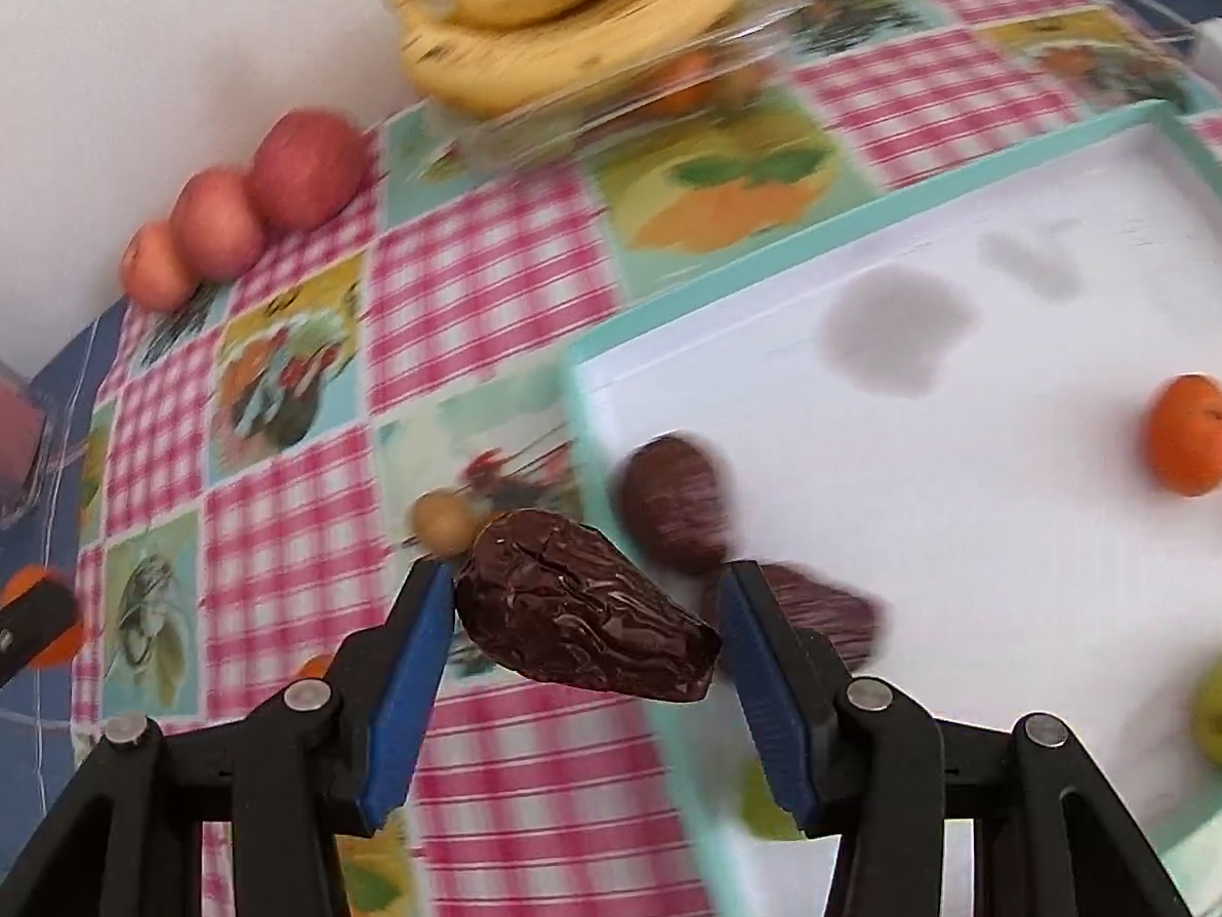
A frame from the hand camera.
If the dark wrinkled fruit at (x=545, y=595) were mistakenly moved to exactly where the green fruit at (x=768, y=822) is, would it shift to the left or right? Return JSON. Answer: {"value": "right"}
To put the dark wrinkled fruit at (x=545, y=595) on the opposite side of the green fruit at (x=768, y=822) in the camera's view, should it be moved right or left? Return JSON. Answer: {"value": "right"}
